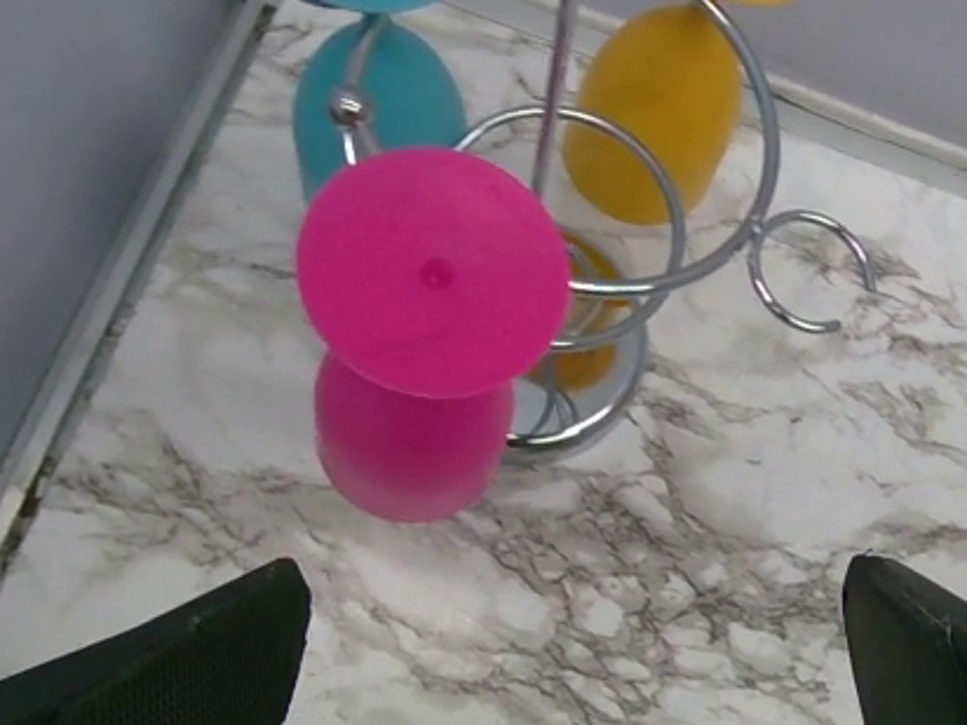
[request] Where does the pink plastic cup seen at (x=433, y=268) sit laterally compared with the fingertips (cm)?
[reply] Approximately 4.4 cm left.
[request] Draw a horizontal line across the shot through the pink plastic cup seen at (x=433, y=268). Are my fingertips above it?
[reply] No.
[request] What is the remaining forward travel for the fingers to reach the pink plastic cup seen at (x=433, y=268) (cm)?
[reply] 12.5 cm or so.
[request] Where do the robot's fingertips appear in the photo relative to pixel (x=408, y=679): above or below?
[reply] The robot's fingertips appear above pixel (x=408, y=679) in the photo.
